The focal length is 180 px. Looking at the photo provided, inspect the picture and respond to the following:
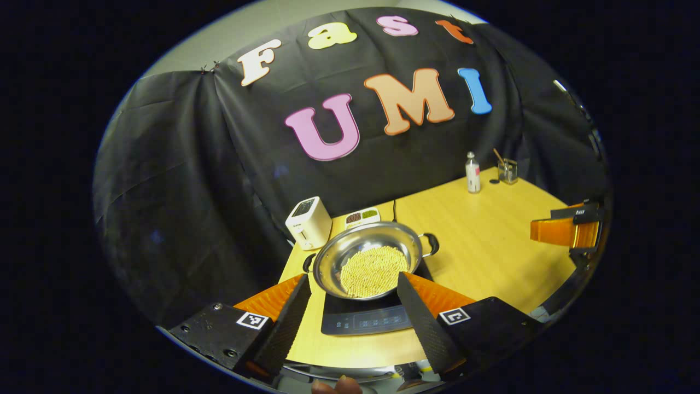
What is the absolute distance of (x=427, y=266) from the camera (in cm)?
40.6

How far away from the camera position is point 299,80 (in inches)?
20.56

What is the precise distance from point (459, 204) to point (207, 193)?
1020mm

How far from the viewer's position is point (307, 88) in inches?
21.29

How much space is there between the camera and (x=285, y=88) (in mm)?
542

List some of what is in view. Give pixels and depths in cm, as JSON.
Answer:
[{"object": "black induction cooktop", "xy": [365, 318], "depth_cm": 28.9}]

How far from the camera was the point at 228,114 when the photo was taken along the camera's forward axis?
23.33 inches

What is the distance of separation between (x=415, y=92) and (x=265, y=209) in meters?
0.928

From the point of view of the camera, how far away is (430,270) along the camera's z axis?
39.3cm

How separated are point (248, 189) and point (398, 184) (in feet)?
2.348

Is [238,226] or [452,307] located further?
[238,226]

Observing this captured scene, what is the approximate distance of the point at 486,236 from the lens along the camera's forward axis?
15.60 inches

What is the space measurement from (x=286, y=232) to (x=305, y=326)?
2.030 ft

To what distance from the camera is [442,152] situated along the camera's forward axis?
662 mm

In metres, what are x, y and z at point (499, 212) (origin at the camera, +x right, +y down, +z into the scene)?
(0.529, 0.047, 0.450)

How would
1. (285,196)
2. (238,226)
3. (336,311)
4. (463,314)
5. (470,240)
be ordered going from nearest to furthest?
(463,314), (336,311), (470,240), (238,226), (285,196)

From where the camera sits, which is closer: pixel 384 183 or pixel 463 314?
pixel 463 314

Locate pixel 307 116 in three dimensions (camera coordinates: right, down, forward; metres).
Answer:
(-0.171, -0.378, 0.606)
